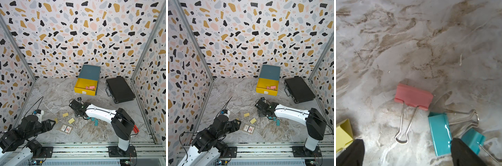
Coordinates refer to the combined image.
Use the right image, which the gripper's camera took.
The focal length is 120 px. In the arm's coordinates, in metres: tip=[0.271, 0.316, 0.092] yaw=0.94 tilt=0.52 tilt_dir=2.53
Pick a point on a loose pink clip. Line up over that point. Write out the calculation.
Loose pink clip: pixel (413, 97)
Where the gripper would land: (409, 118)
Gap right in the image: about 0.005 m
Gap up in the image: about 0.030 m
Image right, in the arm's axes = (cos(yaw), sin(yaw)) = (cos(0.94), sin(0.94)) = (0.590, 0.808)
Image up, in the arm's axes = (-sin(yaw), cos(yaw)) = (-0.808, 0.590)
Move = gap right * image right + gap up * image up = 0.005 * (0.590, 0.808) + 0.030 * (-0.808, 0.590) = (-0.021, 0.022) m
Target = tip + move = (0.271, 0.316) + (-0.021, 0.022) = (0.250, 0.338) m
Distance to move = sqrt((-0.021)^2 + 0.022^2) = 0.030 m
Lined up to begin with (within 0.02 m)? 0.030 >= 0.02, so no
